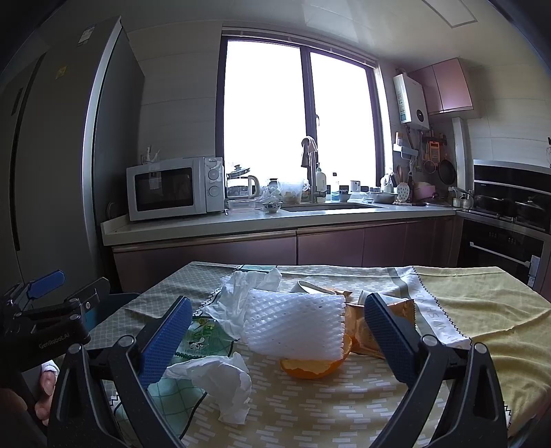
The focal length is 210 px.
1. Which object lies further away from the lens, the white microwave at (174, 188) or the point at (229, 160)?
The point at (229, 160) is more distant.
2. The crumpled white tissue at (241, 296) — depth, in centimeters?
Its depth is about 31.1 centimeters.
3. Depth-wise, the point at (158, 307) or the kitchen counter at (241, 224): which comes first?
The point at (158, 307), it seems.
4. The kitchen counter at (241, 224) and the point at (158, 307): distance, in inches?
Roughly 17.9 inches in a straight line.
